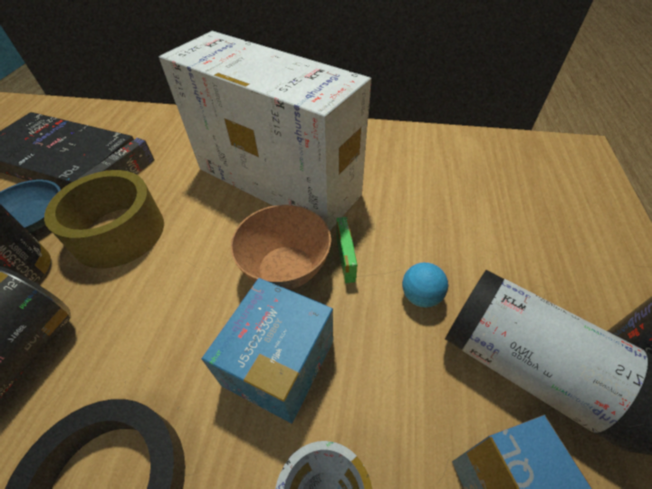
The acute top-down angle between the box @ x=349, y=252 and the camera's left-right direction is 83 deg.
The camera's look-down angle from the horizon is 51 deg.
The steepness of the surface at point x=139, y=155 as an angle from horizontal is 90 deg.
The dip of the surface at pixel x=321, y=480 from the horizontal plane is 0 deg.
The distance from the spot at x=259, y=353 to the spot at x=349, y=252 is 13.0cm.
